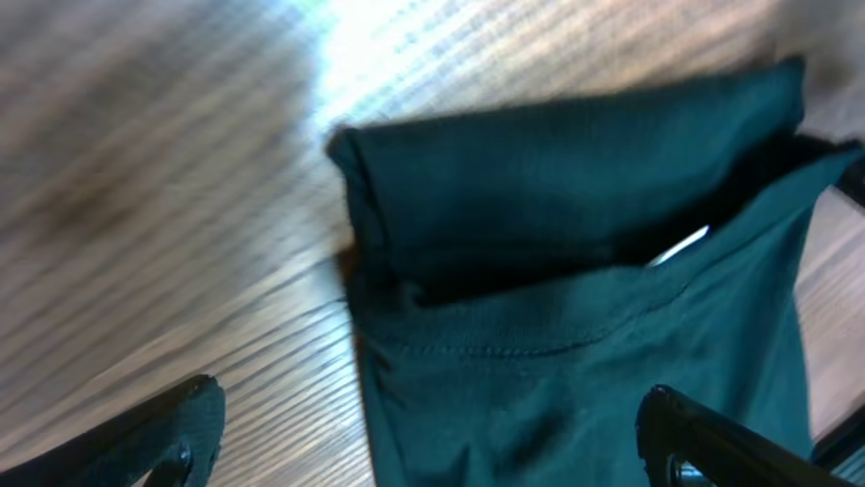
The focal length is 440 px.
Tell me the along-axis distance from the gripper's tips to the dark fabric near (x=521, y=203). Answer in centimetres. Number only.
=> 7.0
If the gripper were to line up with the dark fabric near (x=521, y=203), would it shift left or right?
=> right
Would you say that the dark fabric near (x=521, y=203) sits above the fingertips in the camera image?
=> yes
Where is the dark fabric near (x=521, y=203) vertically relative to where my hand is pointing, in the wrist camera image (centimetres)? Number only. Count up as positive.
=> +1.9
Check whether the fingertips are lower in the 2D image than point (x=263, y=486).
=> no
